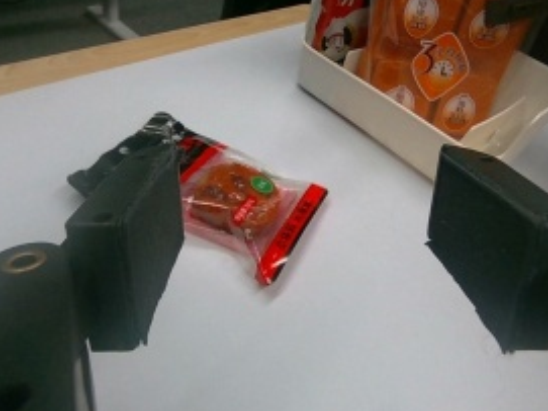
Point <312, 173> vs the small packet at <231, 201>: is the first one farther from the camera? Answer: Yes
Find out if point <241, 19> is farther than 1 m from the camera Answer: No
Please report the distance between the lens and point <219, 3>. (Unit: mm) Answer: 2204 mm
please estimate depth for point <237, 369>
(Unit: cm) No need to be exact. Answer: 24 cm
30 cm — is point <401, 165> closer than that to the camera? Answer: No
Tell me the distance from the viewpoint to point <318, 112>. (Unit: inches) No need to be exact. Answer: 17 in
